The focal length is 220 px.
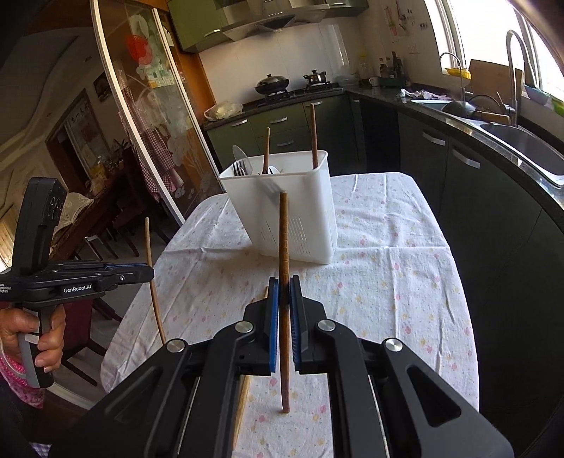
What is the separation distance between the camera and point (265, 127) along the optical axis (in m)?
1.709

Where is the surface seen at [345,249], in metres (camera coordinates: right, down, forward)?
(0.103, 0.027, 0.333)

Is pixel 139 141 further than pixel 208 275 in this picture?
Yes

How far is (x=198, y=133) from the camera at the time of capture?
5.327 feet

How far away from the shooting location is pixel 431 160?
2.130ft

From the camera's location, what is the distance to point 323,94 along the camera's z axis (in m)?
1.505

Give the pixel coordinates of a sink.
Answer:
(521, 141)

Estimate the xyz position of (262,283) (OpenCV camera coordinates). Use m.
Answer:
(-0.027, 0.078, 0.327)

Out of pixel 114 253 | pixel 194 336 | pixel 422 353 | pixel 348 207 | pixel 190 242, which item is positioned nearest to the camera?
pixel 422 353

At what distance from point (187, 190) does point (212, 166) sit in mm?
532

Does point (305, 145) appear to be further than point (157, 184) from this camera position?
Yes

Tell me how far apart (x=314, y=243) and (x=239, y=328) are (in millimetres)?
232

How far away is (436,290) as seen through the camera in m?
0.230

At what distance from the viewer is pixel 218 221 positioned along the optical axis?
0.512 m

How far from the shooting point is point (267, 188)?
0.259 m

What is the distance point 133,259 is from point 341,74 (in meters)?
2.906

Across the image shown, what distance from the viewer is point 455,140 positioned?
1.485ft

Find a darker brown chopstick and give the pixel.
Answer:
(283, 240)

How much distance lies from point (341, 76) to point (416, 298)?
7.738ft
